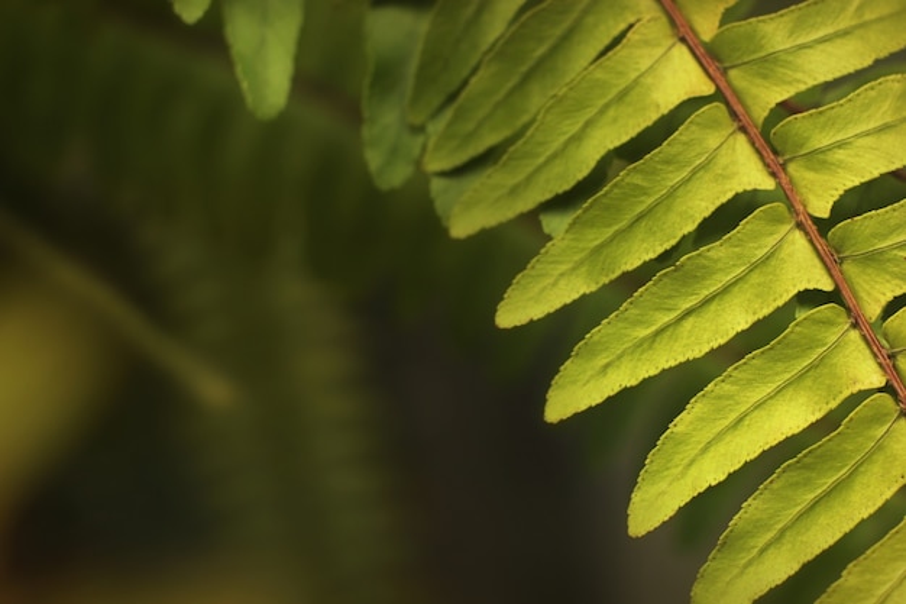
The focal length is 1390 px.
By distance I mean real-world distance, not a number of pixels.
How far apart, point to point, are pixel x=621, y=239 and pixel x=764, y=430? A rough figure will do. -> About 3cm.
Calculate the distance from the yellow-green leaflet at x=689, y=309 to pixel x=834, y=41. A rough figure will do. -> About 4cm.
what depth is the yellow-green leaflet at x=689, y=309 at
A rough figure will do. -> About 18cm.
Say how far pixel x=475, y=103 is from the backlit leaf at x=638, y=215. A rough figure will do. -> About 3cm.
Quick one: depth of the backlit leaf at x=638, y=215? A rough figure will do. -> About 18cm.
